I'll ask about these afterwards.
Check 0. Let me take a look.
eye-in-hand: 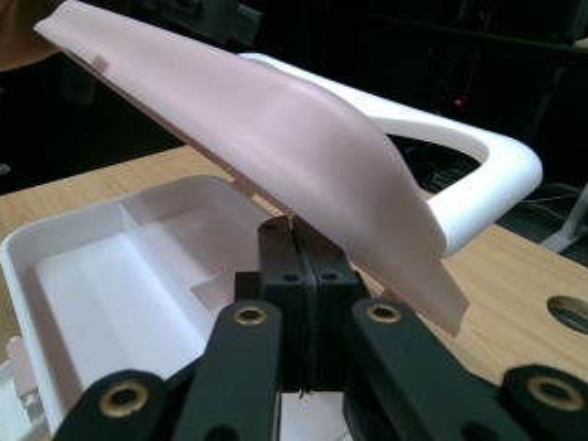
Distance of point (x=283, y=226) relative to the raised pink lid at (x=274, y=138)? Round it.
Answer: roughly 0.03 meters
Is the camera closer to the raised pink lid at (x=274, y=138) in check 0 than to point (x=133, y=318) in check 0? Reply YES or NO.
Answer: YES
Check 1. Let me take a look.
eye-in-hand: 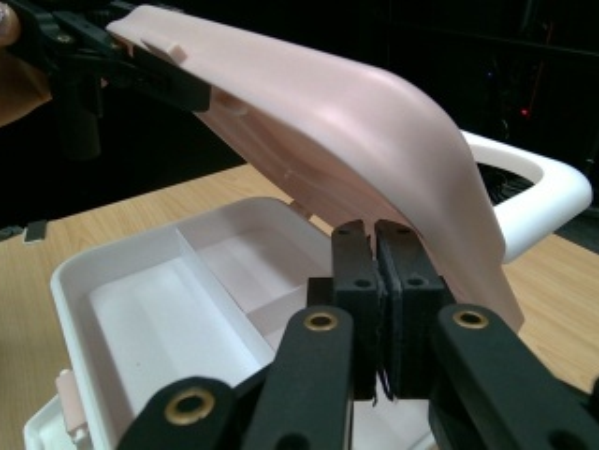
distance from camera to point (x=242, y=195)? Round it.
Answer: roughly 0.60 meters
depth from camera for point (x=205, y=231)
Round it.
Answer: roughly 0.31 meters
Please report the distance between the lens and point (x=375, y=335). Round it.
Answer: roughly 0.07 meters
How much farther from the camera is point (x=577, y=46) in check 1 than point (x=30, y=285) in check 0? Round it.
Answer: 1.49 meters
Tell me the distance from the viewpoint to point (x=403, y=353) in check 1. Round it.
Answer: roughly 0.07 meters
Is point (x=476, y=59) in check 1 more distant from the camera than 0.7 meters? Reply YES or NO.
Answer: YES
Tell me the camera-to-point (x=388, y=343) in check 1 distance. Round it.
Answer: roughly 0.08 meters
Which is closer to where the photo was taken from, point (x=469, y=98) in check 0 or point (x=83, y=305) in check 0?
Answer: point (x=83, y=305) in check 0
